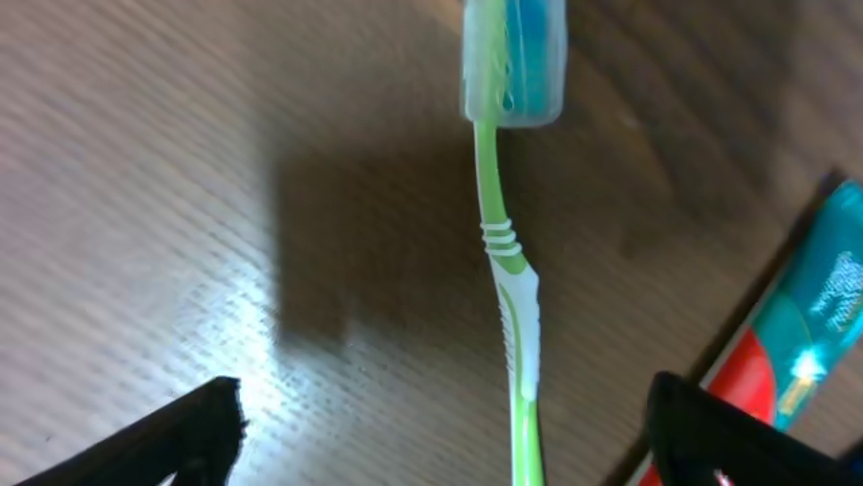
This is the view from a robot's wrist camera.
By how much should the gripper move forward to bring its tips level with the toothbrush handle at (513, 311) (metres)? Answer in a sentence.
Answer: The forward distance from the fingertips along the gripper's pointing direction to the toothbrush handle at (513, 311) is 0.028 m.
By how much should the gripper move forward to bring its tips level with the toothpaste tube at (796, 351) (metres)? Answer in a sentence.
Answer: The forward distance from the fingertips along the gripper's pointing direction to the toothpaste tube at (796, 351) is 0.024 m.
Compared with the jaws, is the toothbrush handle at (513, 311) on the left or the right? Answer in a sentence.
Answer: To bring the tool in line with the toothbrush handle at (513, 311), nudge it right.
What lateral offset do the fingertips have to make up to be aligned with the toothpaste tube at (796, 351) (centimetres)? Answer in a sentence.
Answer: Taken left-right from the claw, the toothpaste tube at (796, 351) is located 10.1 cm right.
